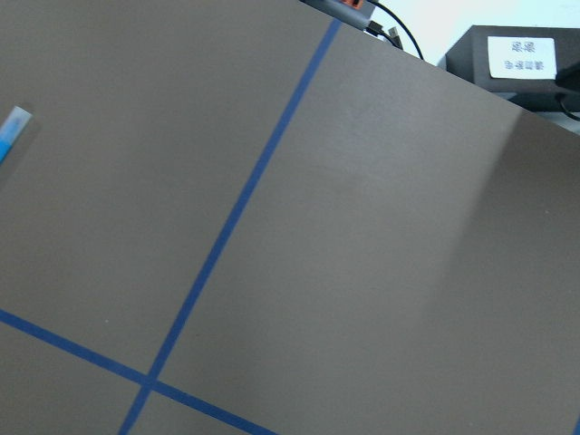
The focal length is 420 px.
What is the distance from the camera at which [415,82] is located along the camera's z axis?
429 millimetres

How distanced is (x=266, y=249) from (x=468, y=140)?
0.234 m

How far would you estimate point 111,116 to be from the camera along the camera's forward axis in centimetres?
40.6

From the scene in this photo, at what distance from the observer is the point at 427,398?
400mm

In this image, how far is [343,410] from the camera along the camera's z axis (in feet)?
1.293

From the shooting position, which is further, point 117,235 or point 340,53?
point 340,53

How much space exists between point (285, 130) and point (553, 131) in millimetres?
279

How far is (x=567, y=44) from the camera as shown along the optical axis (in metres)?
0.477

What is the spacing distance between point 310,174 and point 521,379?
288 millimetres

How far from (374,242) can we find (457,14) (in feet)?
1.150

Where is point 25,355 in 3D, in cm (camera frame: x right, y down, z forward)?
(-24.1, 12.8, 38.0)

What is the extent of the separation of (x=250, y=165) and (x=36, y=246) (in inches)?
8.41

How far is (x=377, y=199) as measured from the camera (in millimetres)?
416

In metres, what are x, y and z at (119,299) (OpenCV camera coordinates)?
(-0.160, 0.078, 0.390)

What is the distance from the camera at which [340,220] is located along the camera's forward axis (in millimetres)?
411

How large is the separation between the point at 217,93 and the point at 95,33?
0.134m

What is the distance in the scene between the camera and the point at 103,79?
409mm

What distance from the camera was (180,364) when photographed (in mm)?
388

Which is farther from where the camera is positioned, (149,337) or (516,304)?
(516,304)

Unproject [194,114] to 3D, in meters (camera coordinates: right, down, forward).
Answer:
(-0.094, -0.100, 0.411)
